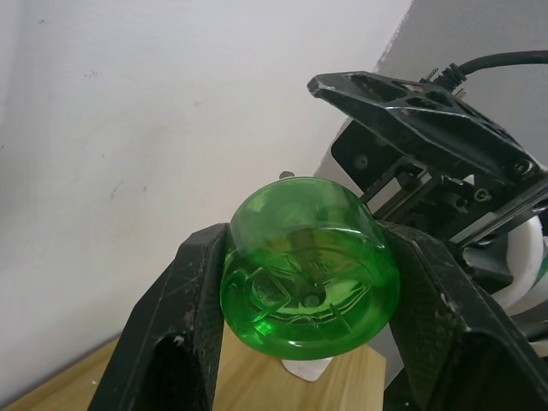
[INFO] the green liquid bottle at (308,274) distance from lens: 7.8 centimetres
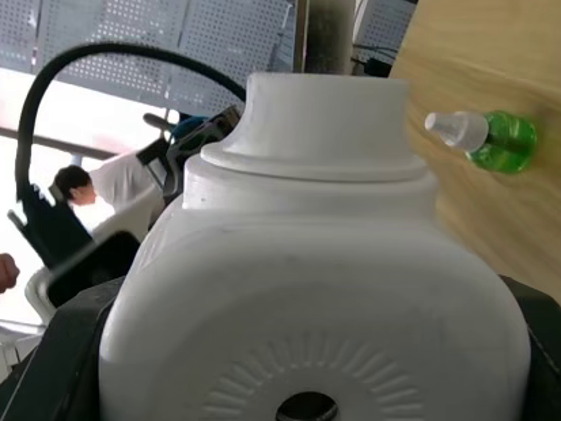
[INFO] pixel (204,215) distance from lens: 7.0 centimetres
